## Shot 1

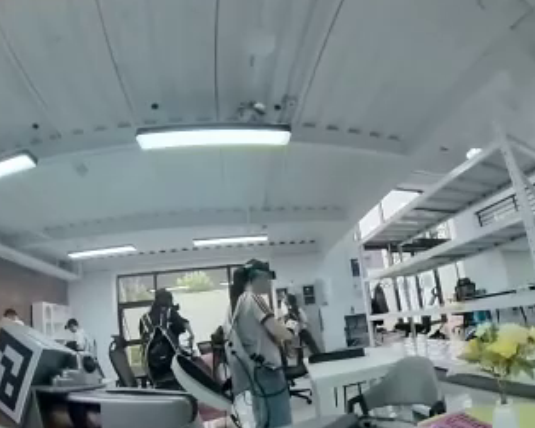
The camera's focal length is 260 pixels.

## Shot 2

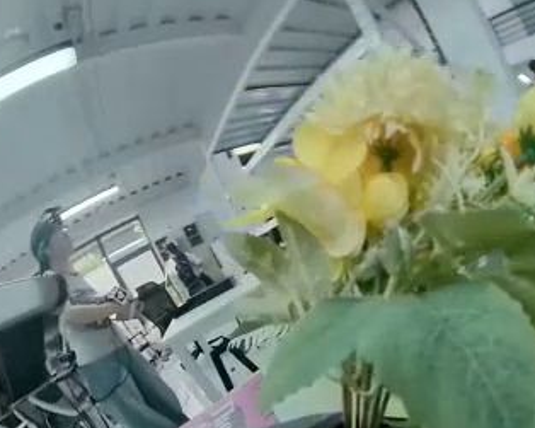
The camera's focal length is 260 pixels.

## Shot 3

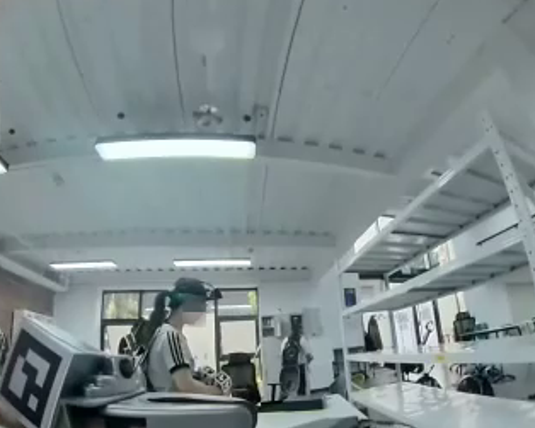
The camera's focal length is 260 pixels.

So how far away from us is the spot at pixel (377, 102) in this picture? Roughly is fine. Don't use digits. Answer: One hundred ninety-six centimetres
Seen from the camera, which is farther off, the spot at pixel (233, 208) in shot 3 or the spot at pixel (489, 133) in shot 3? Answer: The spot at pixel (233, 208) in shot 3
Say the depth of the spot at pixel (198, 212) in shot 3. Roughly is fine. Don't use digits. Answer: Three hundred fifty-five centimetres
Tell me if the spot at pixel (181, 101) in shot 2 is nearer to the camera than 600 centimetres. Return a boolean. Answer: True
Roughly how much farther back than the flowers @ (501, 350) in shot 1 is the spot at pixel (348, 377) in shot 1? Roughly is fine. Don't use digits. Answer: Eighty-seven centimetres
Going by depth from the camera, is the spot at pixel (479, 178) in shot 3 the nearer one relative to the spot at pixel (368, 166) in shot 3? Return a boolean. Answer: True
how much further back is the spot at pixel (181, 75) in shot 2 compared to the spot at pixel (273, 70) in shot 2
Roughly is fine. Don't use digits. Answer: One hundred twenty-seven centimetres
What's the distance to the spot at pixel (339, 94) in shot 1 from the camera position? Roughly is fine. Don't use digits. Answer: Two hundred twenty centimetres
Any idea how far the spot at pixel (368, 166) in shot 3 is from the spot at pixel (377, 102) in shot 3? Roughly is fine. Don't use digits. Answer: Sixty-three centimetres
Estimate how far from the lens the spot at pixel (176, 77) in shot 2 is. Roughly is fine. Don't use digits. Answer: Two hundred eighty-eight centimetres
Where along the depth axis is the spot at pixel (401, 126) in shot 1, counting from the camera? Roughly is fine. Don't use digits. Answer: Two hundred forty-nine centimetres
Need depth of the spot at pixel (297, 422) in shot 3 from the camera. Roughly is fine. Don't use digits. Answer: One hundred four centimetres
